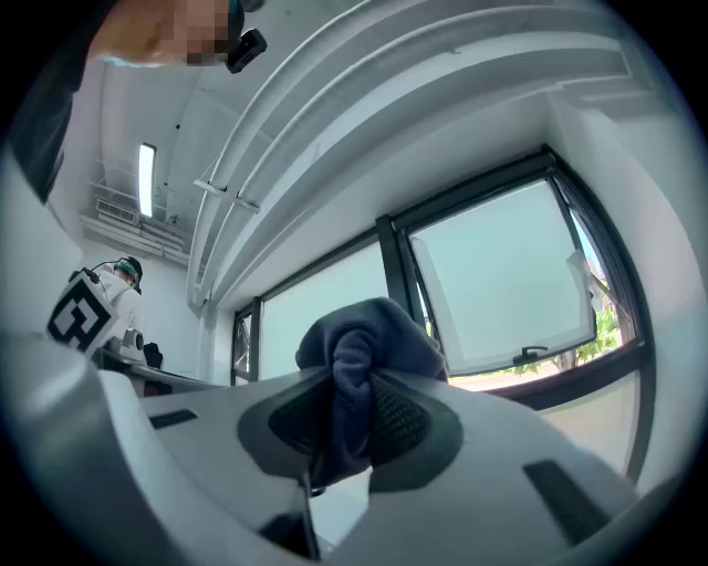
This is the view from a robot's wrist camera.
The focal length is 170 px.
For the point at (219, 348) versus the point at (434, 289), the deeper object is the point at (219, 348).
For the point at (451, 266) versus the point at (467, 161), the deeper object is the point at (451, 266).
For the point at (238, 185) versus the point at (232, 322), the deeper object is the point at (232, 322).
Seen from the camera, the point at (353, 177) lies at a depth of 63.6 cm.
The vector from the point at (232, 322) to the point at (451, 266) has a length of 278.5 cm.
